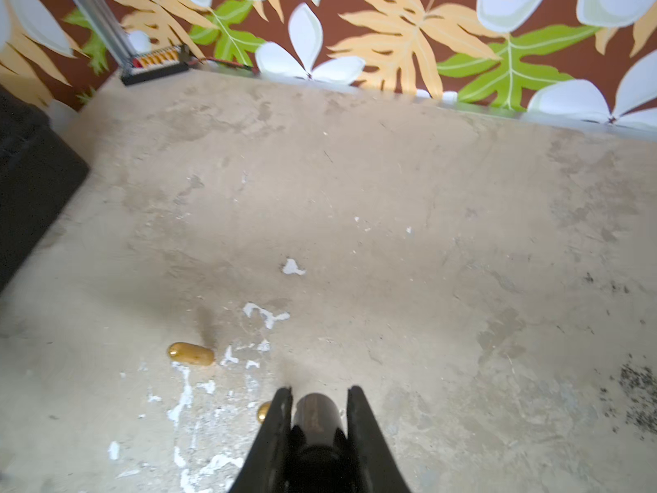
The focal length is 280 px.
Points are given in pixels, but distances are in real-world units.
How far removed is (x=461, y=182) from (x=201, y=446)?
0.451 metres

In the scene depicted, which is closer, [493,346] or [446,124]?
[493,346]

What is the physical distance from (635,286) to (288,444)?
17.35 inches

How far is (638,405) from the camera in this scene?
0.283 metres

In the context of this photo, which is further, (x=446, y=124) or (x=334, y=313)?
(x=446, y=124)

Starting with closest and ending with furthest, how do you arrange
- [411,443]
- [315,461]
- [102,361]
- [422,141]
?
[315,461], [411,443], [102,361], [422,141]

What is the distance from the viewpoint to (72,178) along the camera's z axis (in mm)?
446

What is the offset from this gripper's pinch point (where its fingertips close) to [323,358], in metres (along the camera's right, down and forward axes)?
(-0.003, 0.071, 0.226)

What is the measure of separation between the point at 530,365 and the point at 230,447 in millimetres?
330

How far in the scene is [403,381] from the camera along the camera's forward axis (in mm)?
305

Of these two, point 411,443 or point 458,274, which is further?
point 458,274

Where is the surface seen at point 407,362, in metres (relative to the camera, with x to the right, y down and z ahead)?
(0.088, 0.120, 0.313)

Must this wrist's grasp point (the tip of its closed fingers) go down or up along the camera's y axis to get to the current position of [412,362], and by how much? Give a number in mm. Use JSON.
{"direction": "down", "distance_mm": 70}

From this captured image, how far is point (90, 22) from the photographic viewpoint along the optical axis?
1.880 feet

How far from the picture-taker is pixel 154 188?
448 millimetres

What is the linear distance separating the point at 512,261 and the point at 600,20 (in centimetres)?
30.0

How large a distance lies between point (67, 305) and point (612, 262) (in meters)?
0.709

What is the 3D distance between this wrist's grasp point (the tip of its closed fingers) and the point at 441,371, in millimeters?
258

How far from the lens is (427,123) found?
0.458 m

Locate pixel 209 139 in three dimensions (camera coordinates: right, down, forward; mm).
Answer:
(-214, -179, 485)

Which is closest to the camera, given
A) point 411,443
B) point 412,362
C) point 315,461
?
point 315,461

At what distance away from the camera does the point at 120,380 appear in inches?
12.88

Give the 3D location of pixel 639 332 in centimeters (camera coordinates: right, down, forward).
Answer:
(33.1, 8.5, 31.0)

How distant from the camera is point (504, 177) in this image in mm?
404

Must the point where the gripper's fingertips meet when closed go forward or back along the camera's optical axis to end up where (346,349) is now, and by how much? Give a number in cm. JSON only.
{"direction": "forward", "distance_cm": 22.8}

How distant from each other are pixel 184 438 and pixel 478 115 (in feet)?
1.923

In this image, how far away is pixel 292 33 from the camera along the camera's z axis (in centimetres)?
49.7
